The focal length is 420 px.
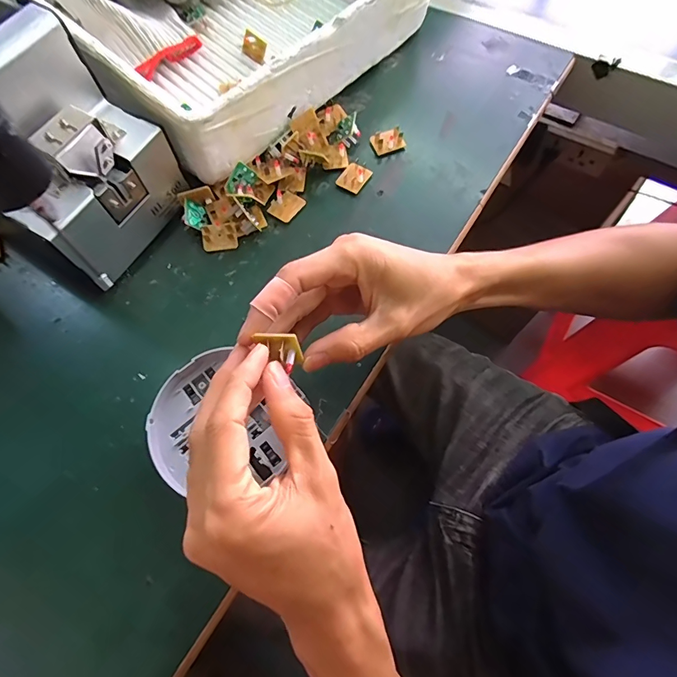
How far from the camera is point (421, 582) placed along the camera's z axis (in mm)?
441

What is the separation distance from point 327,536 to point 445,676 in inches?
13.25

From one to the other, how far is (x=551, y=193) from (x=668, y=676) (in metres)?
0.762

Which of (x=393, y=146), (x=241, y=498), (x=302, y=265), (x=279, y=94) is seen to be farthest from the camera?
(x=393, y=146)

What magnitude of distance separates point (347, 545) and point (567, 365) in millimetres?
873

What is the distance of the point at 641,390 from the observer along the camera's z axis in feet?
3.453

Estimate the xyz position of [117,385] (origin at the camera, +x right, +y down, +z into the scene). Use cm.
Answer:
(-17.2, 3.6, 32.5)

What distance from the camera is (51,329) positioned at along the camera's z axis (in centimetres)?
41.8

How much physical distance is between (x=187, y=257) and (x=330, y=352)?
20.1 cm

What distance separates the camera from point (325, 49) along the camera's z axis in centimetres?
37.0

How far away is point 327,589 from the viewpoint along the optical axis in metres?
0.193

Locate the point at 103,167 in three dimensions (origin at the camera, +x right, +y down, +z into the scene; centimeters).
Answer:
(-17.3, -12.7, 30.8)

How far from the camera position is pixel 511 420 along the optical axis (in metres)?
0.496

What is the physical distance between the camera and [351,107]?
0.434 metres

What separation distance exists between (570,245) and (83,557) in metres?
0.482

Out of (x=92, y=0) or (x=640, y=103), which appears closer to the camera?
(x=92, y=0)

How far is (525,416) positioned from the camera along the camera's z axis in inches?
19.59

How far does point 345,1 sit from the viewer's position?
0.469 m

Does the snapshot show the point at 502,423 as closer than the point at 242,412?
No

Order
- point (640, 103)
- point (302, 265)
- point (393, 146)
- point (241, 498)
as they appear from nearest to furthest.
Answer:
point (241, 498) → point (302, 265) → point (393, 146) → point (640, 103)

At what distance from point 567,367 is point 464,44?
703mm

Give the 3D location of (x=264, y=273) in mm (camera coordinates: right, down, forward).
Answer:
(-64, -57, 363)

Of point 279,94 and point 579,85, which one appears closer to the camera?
point 279,94
